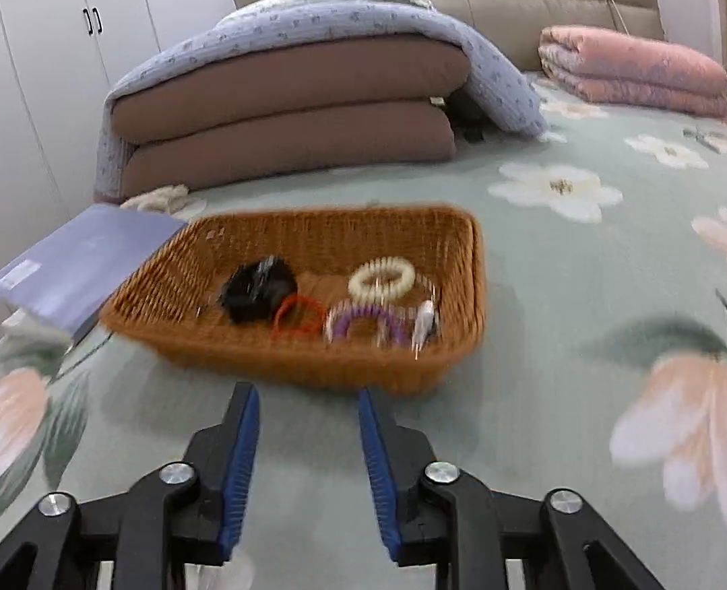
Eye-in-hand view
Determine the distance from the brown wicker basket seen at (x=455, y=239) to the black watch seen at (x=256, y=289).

around 16.8 cm

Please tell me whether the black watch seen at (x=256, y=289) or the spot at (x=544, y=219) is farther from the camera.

the spot at (x=544, y=219)

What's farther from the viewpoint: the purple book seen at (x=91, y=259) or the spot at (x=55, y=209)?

the spot at (x=55, y=209)

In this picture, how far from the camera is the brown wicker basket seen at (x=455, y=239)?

around 34.1 cm

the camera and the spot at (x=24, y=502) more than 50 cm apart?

no

